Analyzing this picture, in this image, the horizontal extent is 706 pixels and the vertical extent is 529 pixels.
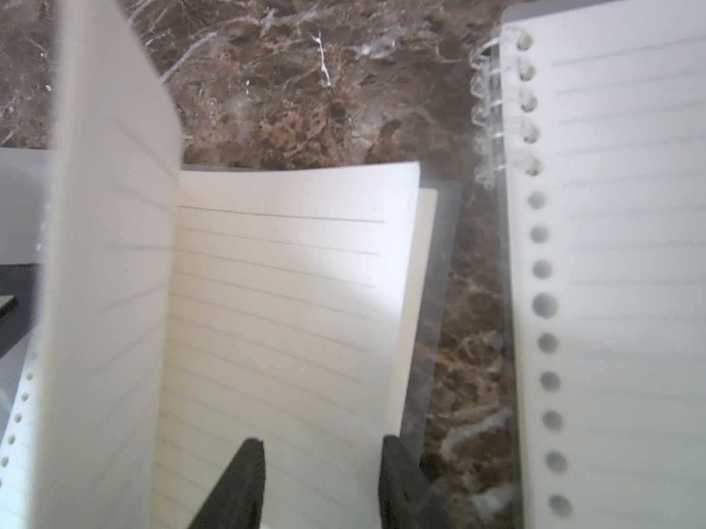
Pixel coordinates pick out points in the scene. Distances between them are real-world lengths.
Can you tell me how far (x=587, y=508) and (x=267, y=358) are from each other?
99mm

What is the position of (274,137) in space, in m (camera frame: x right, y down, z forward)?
(-0.034, -0.050, 0.136)

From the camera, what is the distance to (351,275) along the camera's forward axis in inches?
4.61

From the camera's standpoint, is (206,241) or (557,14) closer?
(557,14)

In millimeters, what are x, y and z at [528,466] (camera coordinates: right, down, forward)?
(46, 51, 92)

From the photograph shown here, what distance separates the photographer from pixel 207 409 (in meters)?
0.122

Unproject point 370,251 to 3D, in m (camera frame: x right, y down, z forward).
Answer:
(0.005, -0.004, 0.117)

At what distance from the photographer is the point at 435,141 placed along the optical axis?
0.389 ft

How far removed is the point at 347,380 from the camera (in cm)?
11.1

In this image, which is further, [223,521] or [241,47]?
[241,47]

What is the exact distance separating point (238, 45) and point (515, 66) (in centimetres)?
11.9

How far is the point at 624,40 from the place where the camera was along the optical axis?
105mm

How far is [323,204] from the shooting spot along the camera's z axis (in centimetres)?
12.5

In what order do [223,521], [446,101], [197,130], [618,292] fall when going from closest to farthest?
[223,521]
[618,292]
[446,101]
[197,130]

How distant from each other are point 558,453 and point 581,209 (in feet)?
0.204

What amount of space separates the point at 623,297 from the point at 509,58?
7.4cm

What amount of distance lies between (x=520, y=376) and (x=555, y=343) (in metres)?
0.013

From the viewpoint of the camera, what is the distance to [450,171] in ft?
0.379

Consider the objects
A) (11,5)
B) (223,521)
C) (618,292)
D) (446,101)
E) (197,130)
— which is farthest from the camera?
(11,5)

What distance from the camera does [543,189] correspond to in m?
0.102

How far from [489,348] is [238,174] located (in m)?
0.114

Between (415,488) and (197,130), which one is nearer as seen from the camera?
(415,488)

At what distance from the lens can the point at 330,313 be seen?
0.117 meters
